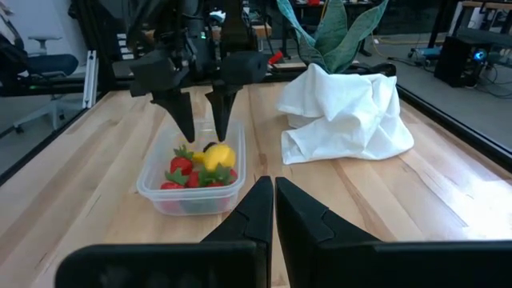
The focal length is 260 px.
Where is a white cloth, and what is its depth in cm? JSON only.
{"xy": [342, 107], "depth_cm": 39.6}
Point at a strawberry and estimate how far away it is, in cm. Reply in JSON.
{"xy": [182, 162], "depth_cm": 34.7}
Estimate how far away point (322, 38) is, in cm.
40.6
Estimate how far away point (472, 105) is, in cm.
243.4
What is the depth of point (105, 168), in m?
0.39
